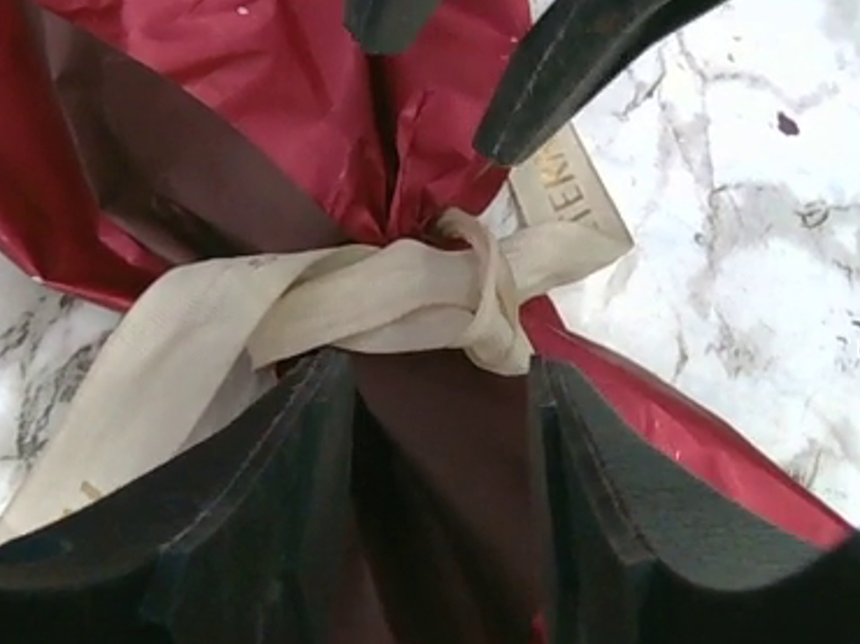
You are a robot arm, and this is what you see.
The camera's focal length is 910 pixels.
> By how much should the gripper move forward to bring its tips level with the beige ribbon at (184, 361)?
~2.0 cm
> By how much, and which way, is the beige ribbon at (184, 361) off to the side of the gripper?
left 5.2 cm
